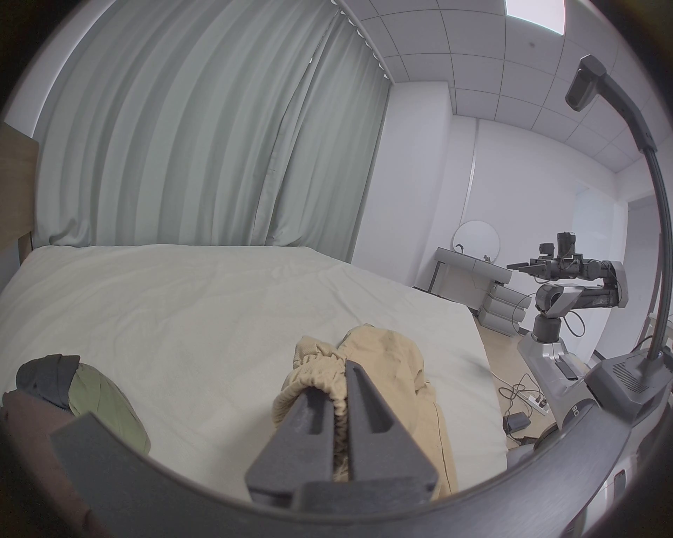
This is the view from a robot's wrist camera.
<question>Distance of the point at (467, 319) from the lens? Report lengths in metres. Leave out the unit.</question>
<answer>0.79</answer>
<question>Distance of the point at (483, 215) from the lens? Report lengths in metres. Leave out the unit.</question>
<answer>2.05</answer>
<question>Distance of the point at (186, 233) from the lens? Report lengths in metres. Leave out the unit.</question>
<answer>0.85</answer>
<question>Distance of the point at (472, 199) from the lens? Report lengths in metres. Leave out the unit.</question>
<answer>2.10</answer>
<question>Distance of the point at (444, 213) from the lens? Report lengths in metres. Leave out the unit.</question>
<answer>2.31</answer>
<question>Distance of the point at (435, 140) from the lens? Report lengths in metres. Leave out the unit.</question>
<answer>1.68</answer>
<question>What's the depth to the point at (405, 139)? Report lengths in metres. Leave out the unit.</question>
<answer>1.84</answer>
